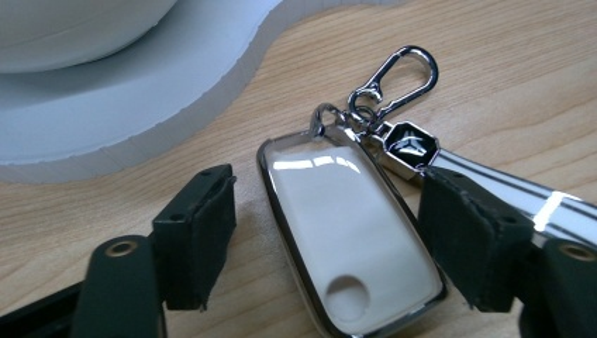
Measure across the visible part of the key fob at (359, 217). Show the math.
Actual size ≈ 3.8 cm
Endpoints: (287, 253), (401, 197)
Size in the image = √((401 - 287)² + (253 - 197)²) = 127 px
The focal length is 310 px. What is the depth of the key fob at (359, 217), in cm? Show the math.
Depth = focal length · actual size / size in the image = 310 · 3.8 / 127 = 9.3 cm
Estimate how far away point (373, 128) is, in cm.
11.1
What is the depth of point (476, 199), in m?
0.071
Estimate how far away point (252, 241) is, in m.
0.105
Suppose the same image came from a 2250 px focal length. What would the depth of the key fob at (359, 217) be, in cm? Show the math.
Depth = focal length · actual size / size in the image = 2250 · 3.8 / 127 = 67.3 cm
